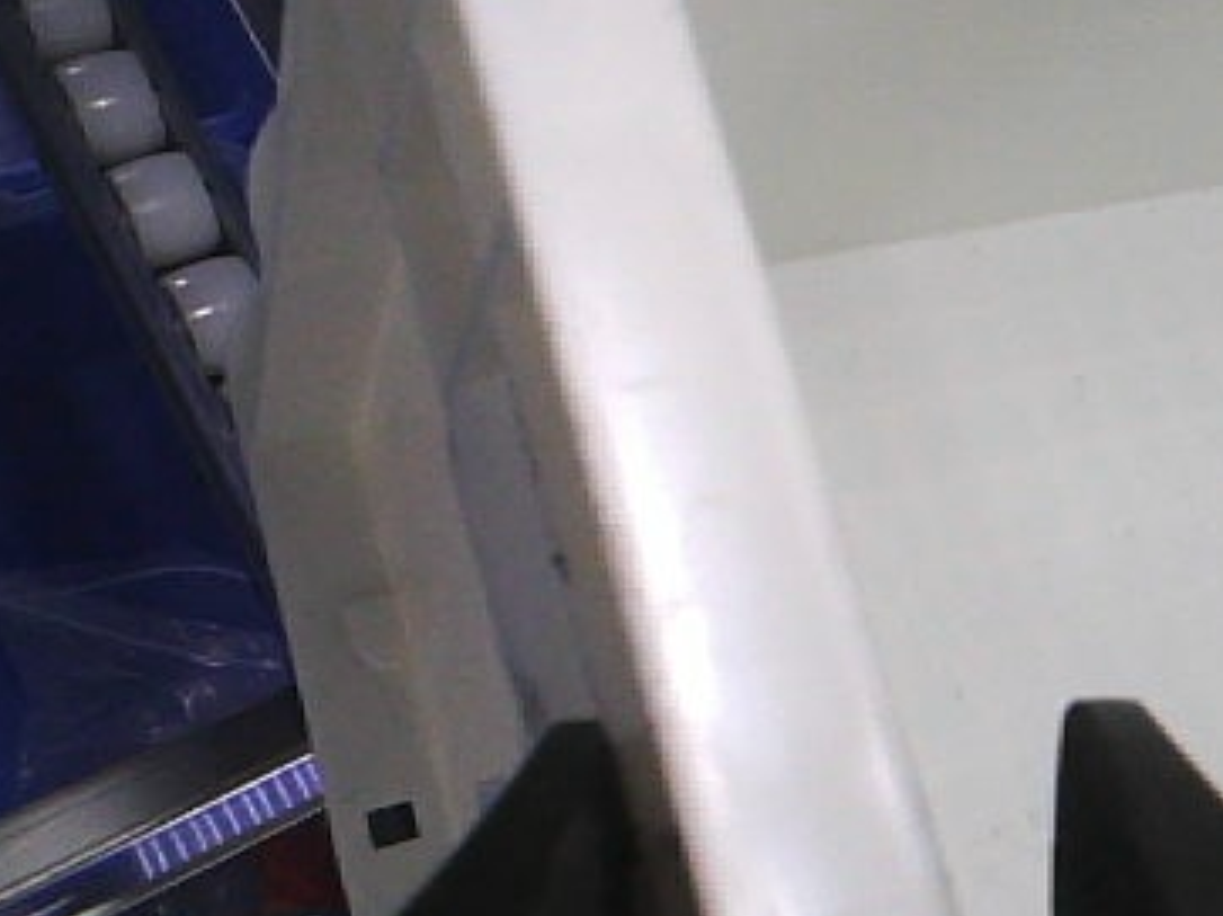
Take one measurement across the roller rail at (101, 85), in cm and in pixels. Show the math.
Physical size ≈ 4.6 cm
Edges: (27, 124), (162, 54)
Size in pixels = √((162 - 27)² + (124 - 54)²) = 152 px
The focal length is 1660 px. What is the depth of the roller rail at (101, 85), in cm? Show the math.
Distance from the camera = focal length × physical size / size in pixels = 1660 × 4.6 / 152 = 50.2 cm
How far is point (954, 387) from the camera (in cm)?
35.3
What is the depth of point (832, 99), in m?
0.291
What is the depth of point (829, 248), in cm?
35.1
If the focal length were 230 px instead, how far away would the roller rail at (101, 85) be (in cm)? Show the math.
Distance from the camera = focal length × physical size / size in pixels = 230 × 4.6 / 152 = 7.0 cm
